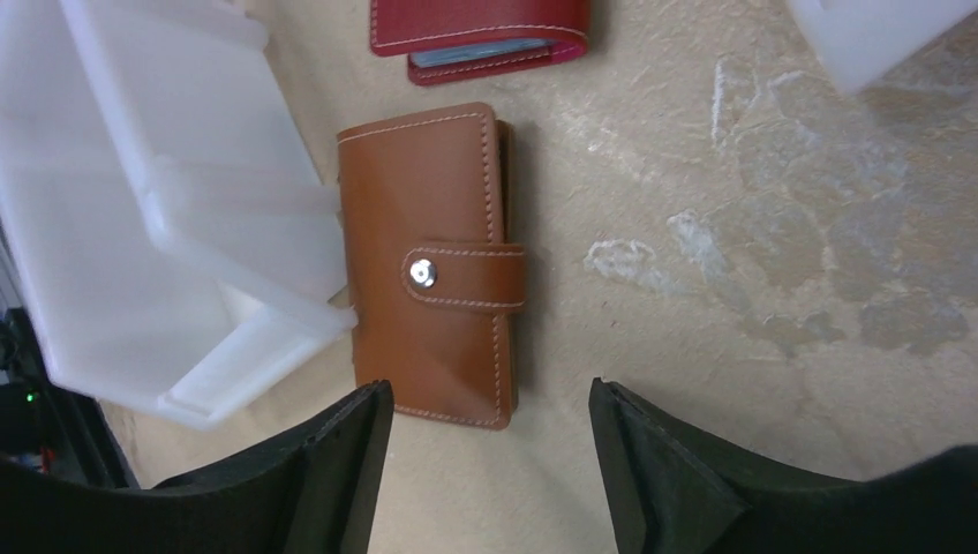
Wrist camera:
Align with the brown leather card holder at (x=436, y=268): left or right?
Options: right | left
left

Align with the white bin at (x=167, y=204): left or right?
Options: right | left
left

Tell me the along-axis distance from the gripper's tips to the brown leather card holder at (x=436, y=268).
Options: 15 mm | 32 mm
32 mm

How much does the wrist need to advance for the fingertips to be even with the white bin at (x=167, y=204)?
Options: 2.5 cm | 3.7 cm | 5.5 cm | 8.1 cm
3.7 cm

